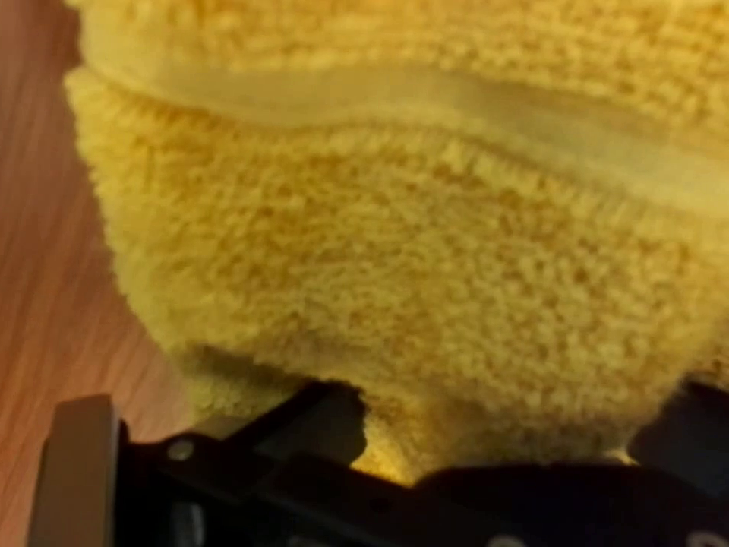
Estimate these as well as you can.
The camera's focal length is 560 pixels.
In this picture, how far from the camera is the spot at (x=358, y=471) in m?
Approx. 0.085 m
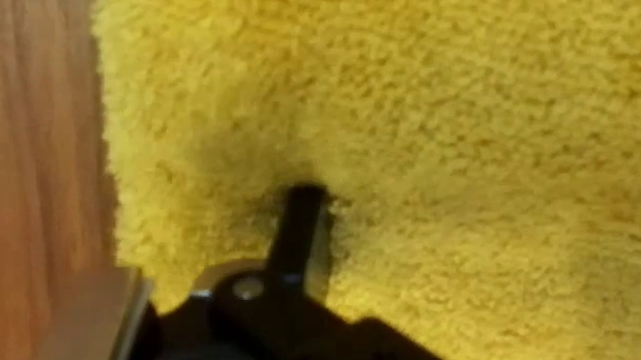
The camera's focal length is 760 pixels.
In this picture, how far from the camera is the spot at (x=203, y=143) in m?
Approx. 0.155 m
